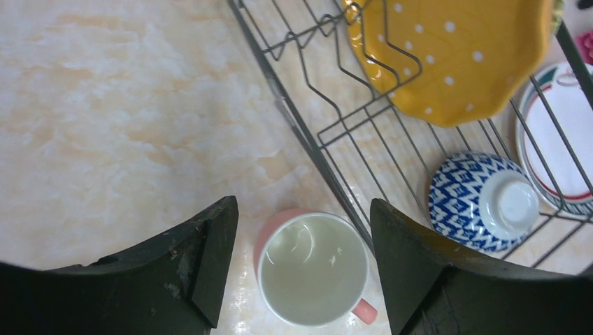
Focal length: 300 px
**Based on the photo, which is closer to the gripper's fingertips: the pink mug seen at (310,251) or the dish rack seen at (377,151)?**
The pink mug.

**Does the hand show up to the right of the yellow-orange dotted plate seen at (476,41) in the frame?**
No.

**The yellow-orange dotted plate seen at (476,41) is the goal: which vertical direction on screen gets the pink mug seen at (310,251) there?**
Up.

